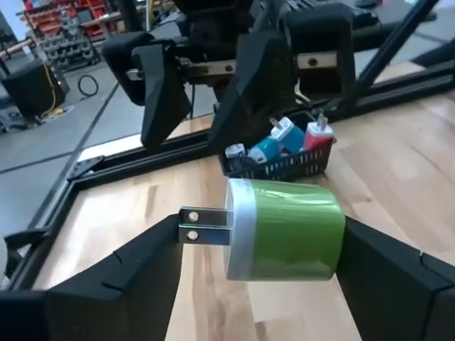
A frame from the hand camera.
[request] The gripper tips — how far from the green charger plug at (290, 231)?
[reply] Measured from the fingertips, the green charger plug at (290, 231) is 24 mm away.
